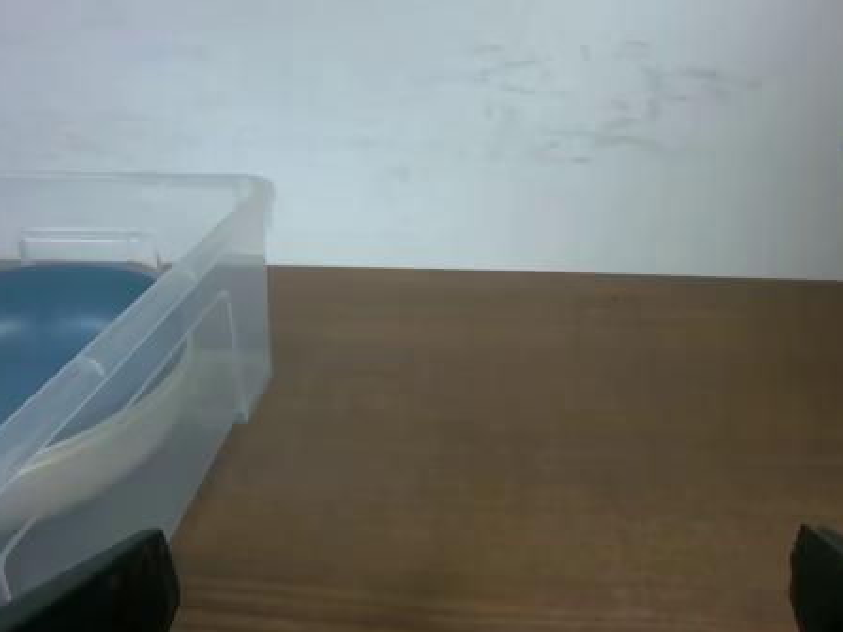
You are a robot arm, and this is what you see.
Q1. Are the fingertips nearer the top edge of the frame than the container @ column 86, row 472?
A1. No.

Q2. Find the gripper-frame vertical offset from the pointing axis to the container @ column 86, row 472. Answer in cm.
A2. Move the gripper 7 cm down.

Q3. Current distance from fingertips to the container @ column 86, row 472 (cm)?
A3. 21 cm in a straight line.

